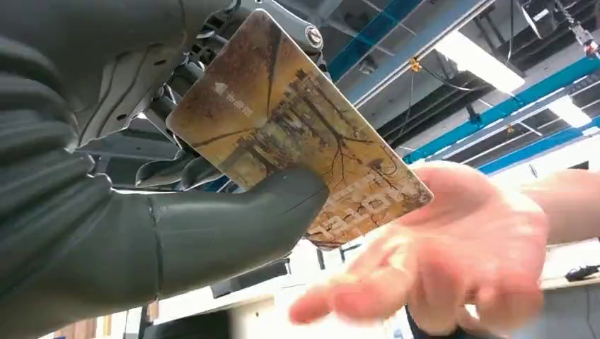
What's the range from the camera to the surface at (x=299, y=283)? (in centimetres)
42.2
